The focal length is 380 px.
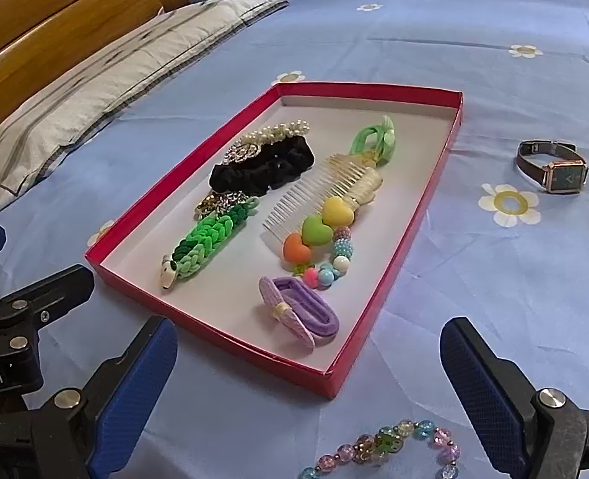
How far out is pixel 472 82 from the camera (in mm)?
358

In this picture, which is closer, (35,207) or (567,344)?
(567,344)

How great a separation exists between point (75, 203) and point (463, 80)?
1.505ft

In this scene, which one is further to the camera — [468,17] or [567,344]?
[468,17]

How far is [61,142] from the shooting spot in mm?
501

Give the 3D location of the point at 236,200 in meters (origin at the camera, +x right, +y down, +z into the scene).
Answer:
(-0.045, -0.030, 0.293)

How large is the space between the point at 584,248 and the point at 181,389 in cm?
25.9

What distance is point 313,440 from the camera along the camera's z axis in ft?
0.527

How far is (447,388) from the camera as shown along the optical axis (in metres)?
0.162

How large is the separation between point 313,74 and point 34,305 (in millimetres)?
431

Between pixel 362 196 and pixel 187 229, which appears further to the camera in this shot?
pixel 187 229

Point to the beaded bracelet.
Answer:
(376,473)

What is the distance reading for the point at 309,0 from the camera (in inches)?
30.08

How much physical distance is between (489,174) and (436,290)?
0.388ft

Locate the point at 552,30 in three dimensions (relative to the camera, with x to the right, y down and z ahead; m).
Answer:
(0.384, -0.306, 0.407)

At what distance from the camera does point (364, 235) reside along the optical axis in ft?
0.815

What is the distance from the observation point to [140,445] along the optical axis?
17.5cm

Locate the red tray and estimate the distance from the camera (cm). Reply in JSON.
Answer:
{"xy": [363, 325], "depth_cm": 17.5}

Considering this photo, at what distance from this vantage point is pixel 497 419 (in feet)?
0.228

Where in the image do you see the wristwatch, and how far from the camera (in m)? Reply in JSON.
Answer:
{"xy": [553, 166], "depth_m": 0.222}
